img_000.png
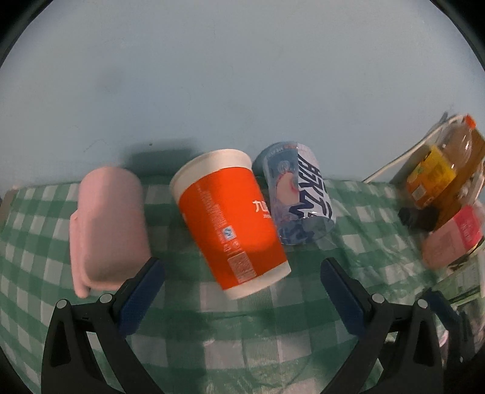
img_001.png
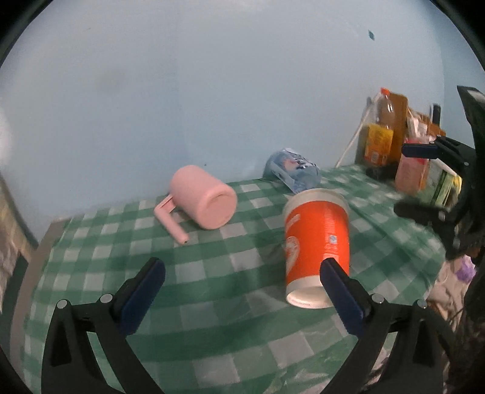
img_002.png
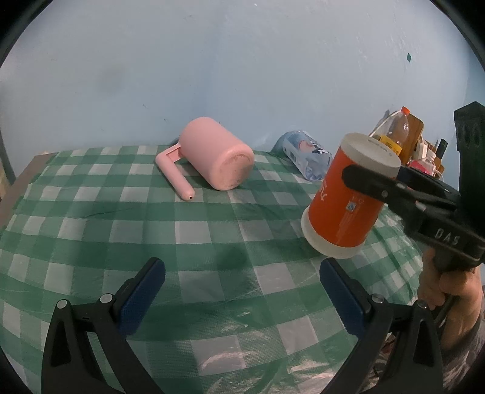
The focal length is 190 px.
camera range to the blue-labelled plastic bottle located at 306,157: 317mm
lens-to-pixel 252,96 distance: 308mm
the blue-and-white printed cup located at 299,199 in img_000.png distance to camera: 166mm
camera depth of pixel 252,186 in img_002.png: 283mm
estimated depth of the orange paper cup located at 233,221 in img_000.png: 134mm
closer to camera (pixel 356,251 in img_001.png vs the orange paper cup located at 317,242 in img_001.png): the orange paper cup located at 317,242 in img_001.png
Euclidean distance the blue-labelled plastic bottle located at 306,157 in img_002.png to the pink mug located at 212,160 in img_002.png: 189mm
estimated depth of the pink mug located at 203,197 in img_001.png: 238mm
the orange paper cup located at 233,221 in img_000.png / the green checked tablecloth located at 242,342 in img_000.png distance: 118mm
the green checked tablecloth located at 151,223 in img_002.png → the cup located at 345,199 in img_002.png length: 189mm
